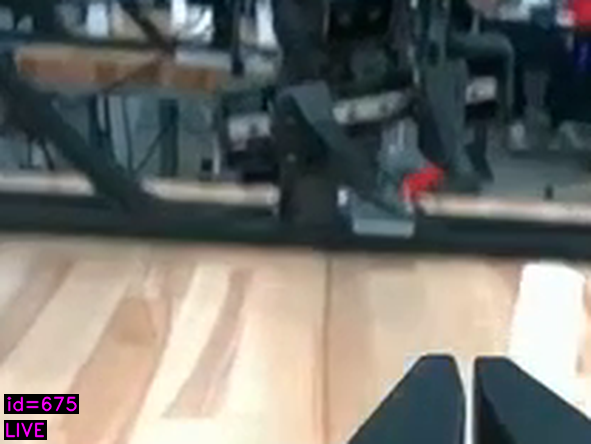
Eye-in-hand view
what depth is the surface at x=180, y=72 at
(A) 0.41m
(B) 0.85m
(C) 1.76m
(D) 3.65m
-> C
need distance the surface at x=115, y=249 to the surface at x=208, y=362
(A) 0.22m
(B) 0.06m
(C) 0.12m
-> A
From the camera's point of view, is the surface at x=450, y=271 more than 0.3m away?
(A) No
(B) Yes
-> B
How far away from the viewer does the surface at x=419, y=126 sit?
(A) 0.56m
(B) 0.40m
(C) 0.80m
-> A
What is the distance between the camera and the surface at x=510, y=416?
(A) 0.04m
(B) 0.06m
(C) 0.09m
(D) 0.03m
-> C
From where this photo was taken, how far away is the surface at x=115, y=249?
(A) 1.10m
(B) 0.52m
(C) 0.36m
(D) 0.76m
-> D
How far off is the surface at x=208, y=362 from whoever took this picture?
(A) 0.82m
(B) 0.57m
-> B
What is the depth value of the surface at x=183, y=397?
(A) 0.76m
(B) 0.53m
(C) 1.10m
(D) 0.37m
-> B
